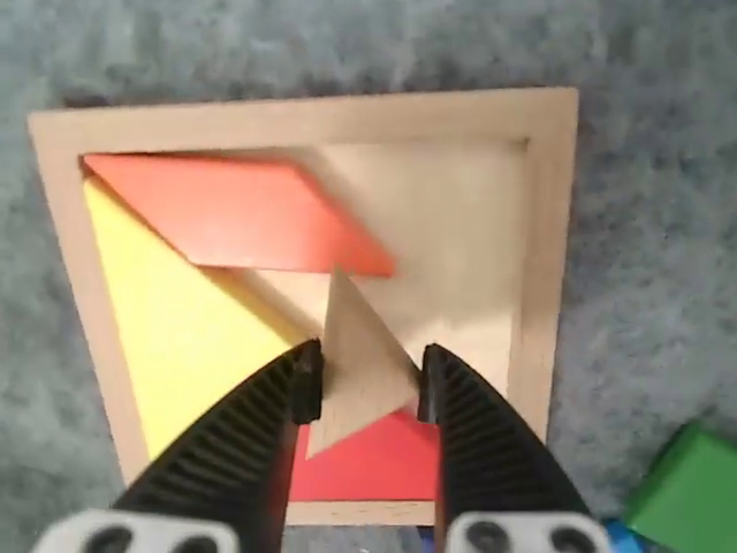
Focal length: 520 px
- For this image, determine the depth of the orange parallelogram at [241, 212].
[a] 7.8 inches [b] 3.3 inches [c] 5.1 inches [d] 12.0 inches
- [c] 5.1 inches
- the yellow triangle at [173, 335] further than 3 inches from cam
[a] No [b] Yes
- [b] Yes
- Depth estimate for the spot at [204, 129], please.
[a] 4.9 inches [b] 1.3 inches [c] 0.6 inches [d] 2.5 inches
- [a] 4.9 inches
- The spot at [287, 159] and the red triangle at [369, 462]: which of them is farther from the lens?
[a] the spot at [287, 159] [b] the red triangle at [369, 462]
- [b] the red triangle at [369, 462]
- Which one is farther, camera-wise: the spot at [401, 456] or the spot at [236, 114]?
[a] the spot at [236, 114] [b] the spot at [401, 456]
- [b] the spot at [401, 456]
